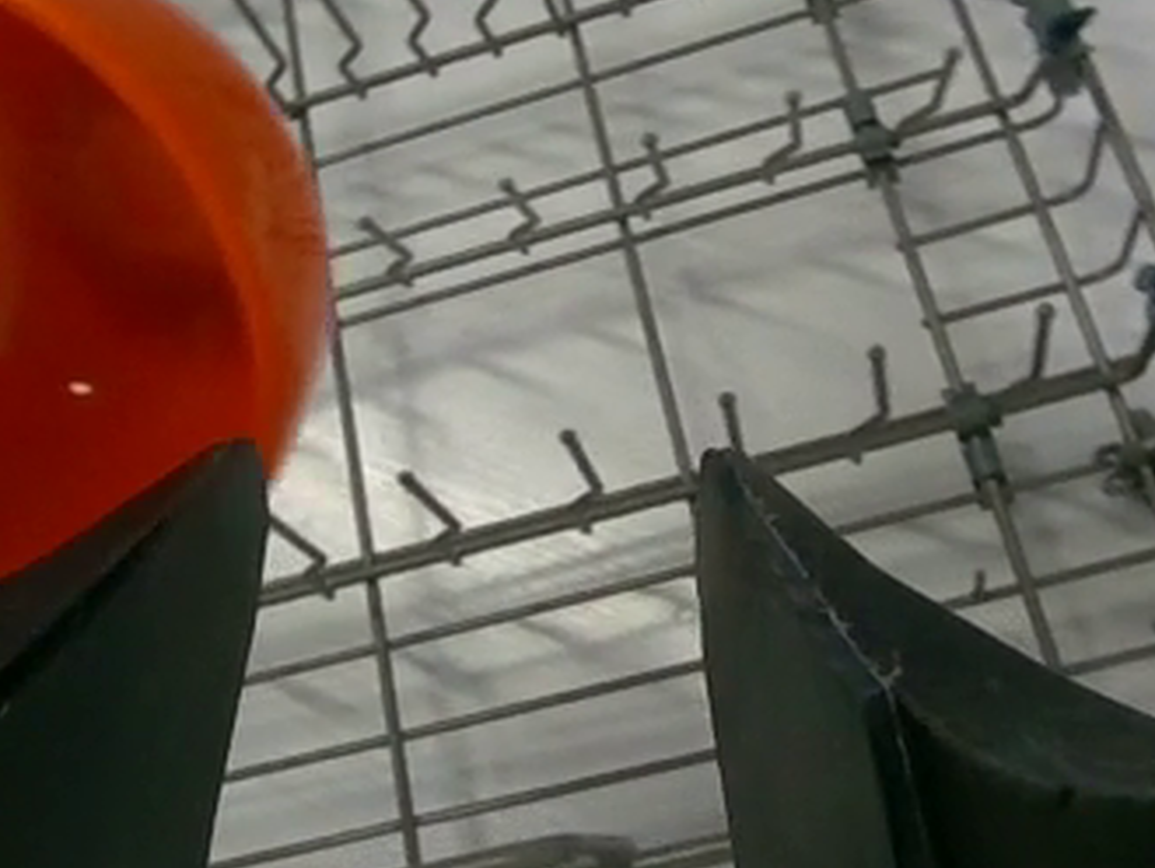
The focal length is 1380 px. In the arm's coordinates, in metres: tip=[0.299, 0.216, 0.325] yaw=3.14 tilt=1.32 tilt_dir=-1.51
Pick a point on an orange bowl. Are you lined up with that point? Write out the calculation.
Orange bowl: at (15, 267)
Going straight down, the gripper lands at: (764, 780)
Offset right in the picture ~ -0.106 m
Offset up in the picture ~ 0.065 m
Picture right, in the arm's axes = (cos(yaw), sin(yaw)) = (cos(3.14), sin(3.14)) = (-1.000, 0.002)
Picture up, in the arm's axes = (-sin(yaw), cos(yaw)) = (-0.002, -1.000)
Move = offset right * picture right + offset up * picture up = -0.106 * (-1.000, 0.002) + 0.065 * (-0.002, -1.000) = (0.106, -0.065) m
Goal = tip + move = (0.299, 0.216) + (0.106, -0.065) = (0.405, 0.151) m
Length of the move = sqrt(0.106**2 + (-0.065)**2) = 0.124 m
Lined up (within 0.02 m)? 0.124 >= 0.02, so no
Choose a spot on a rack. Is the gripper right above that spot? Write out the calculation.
Rack: at (761, 103)
Going straight down, the gripper lands at: (764, 780)
Offset right in the picture ~ 0.016 m
Offset up in the picture ~ 0.233 m
Picture right, in the arm's axes = (cos(yaw), sin(yaw)) = (cos(3.14), sin(3.14)) = (-1.000, 0.002)
Picture up, in the arm's axes = (-sin(yaw), cos(yaw)) = (-0.002, -1.000)
Move = offset right * picture right + offset up * picture up = 0.016 * (-1.000, 0.002) + 0.233 * (-0.002, -1.000) = (-0.016, -0.233) m
Goal = tip + move = (0.299, 0.216) + (-0.016, -0.233) = (0.283, -0.017) m
Length of the move = sqrt((-0.016)**2 + (-0.233)**2) = 0.234 m
Lined up (within 0.02 m)? 0.234 >= 0.02, so no
